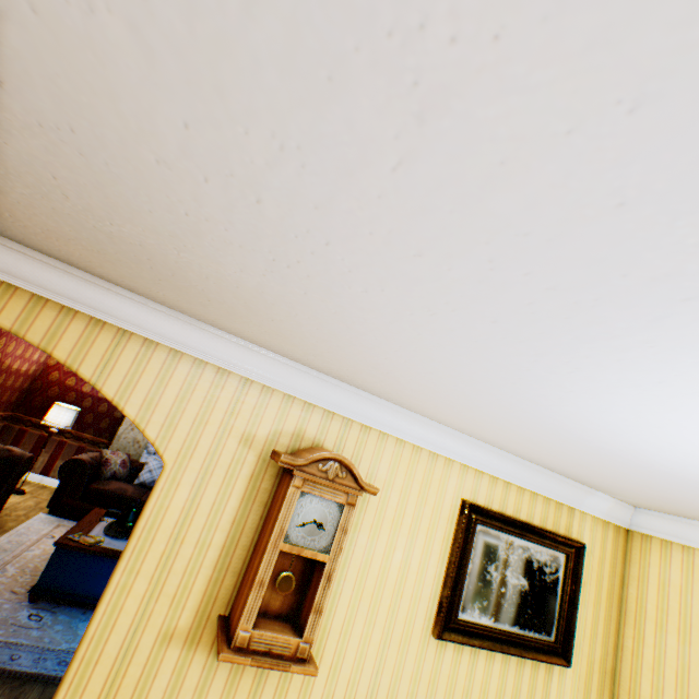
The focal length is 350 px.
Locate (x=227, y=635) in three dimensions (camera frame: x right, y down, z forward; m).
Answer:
(-0.69, 1.61, 1.97)

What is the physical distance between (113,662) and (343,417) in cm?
189

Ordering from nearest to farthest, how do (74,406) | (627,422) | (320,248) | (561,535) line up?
(320,248), (627,422), (561,535), (74,406)

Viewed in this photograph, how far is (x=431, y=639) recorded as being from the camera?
262 cm

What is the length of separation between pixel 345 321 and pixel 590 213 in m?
0.94

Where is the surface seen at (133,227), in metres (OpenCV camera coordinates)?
(-0.78, -0.44, 1.26)

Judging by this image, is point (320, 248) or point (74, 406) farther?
point (74, 406)

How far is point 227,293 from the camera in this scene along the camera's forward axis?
1582mm

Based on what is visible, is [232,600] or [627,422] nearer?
[627,422]

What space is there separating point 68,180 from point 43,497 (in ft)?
29.0

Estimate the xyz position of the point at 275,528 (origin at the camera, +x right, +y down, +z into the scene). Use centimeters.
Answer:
(-43, 104, 204)

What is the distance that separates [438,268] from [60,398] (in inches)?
404

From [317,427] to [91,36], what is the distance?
227 cm

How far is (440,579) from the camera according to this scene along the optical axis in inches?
107

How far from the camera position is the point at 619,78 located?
1.34ft

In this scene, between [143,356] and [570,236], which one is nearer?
[570,236]

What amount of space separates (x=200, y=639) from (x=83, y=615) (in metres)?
3.34

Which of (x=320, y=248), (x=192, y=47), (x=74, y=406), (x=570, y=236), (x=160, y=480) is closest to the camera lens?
(x=192, y=47)

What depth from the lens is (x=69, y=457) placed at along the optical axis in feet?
26.6

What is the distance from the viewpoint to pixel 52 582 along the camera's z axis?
162 inches

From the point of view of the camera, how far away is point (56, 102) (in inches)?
30.5

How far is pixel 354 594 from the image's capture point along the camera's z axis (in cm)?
246

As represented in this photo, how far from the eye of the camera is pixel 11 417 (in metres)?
7.80
